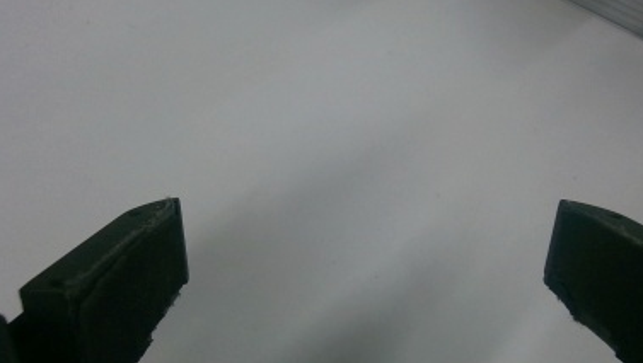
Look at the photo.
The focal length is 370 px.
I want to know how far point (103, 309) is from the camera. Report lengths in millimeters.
Close to 61 millimeters.
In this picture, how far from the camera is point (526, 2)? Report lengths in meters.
That's 0.264 meters.
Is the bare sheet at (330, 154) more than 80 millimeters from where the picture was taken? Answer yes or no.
yes
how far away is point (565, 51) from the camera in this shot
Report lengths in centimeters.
It's about 23.6 centimeters away.
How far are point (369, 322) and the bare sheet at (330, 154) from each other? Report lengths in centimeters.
Just about 8.6 centimeters.
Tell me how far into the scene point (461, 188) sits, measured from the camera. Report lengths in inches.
Point (461, 188) sits about 7.2 inches away.
